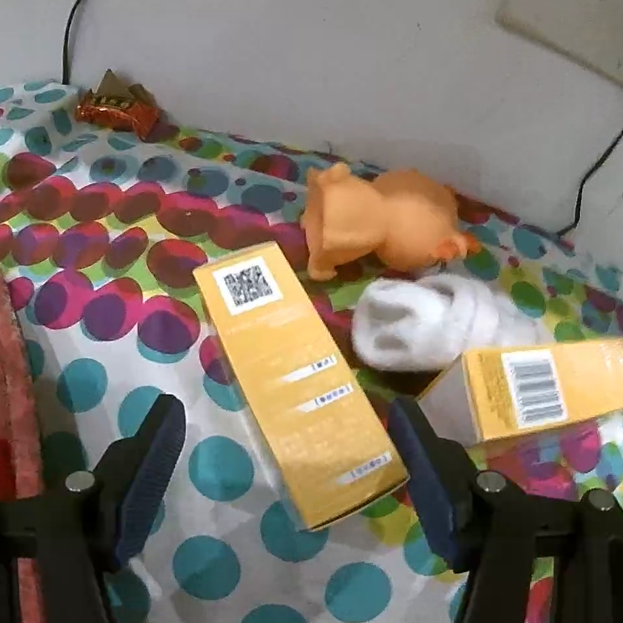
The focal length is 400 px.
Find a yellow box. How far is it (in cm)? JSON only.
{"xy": [325, 439], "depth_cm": 9.9}
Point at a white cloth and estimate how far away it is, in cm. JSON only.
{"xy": [420, 324], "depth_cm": 13.3}
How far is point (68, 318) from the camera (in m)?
0.169
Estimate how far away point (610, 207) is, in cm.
19.0
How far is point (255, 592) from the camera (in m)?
0.112
